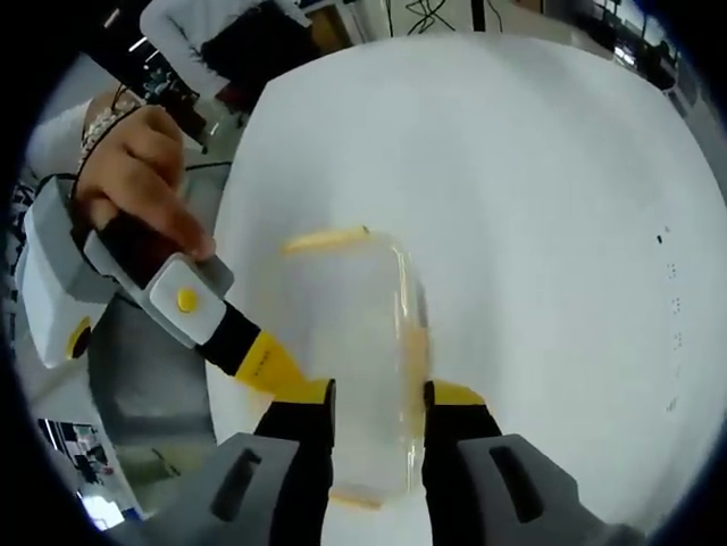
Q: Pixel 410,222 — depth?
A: Maybe 211 millimetres.
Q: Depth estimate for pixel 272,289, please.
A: It's roughly 238 millimetres from the lens.
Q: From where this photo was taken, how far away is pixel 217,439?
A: Roughly 223 millimetres.
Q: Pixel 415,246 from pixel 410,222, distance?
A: I get 23 millimetres.
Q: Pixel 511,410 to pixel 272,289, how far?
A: That's roughly 256 millimetres.
